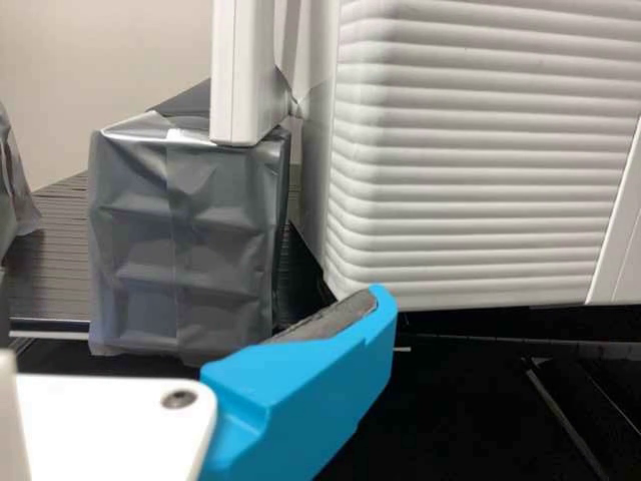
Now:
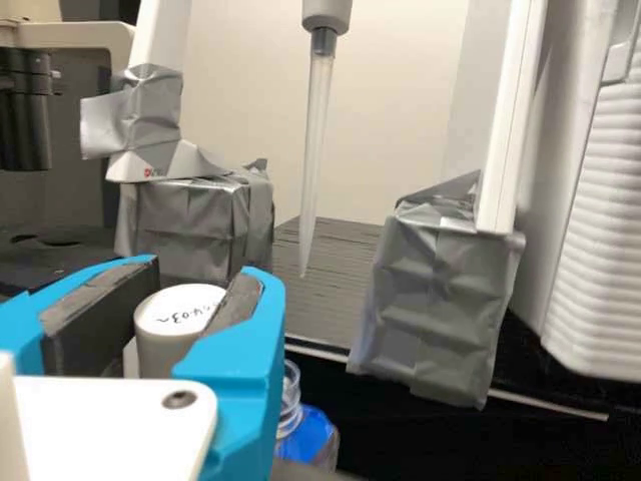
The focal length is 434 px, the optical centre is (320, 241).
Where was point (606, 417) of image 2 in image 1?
[409, 348]
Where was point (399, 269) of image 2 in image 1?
[123, 208]
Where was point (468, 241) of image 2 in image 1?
[208, 159]
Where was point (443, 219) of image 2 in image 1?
[171, 132]
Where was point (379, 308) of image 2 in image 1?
[110, 266]
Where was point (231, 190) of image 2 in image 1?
out of view
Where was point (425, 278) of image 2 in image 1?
[162, 217]
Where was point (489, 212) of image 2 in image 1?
[222, 116]
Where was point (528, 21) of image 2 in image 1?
out of view
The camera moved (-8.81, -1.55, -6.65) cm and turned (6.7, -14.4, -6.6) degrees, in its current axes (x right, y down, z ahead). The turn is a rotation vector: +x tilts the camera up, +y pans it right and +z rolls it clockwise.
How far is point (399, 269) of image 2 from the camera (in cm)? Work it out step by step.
Same point in image 1: (123, 208)
Lens distortion: small
Without the rotation = (123, 208) rotated by (-6.7, 14.4, 6.6) degrees = (246, 245)
Parallax in x = 246 - 399 = -153 px
Pixels from centre = 246 - 320 = -74 px
Depth = (focal length × move right - pixels from centre × move ahead) / parallax = (434 × (-8.81) - (-74) × (-6.65)) / (-153) = (-3823.54 - 492.1) / (-153) = -4315.64 / (-153) = 28.2 cm
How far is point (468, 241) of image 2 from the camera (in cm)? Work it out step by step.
Same point in image 1: (208, 159)
Lens distortion: small
Without the rotation = (208, 159) rotated by (-6.7, 14.4, 6.6) degrees = (327, 207)
Parallax in x = 327 - 468 = -141 px
Pixels from centre = 327 - 320 = 7 px
Depth = (focal length × move right - pixels from centre × move ahead) / parallax = (434 × (-8.81) - 7 × (-6.65)) / (-141) = (-3823.54 - (-46.55)) / (-141) = -3776.99 / (-141) = 26.8 cm
